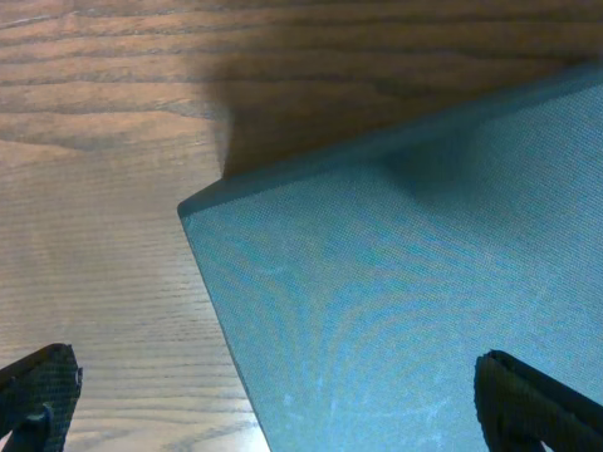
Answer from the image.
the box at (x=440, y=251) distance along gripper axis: 5 cm
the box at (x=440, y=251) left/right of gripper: right
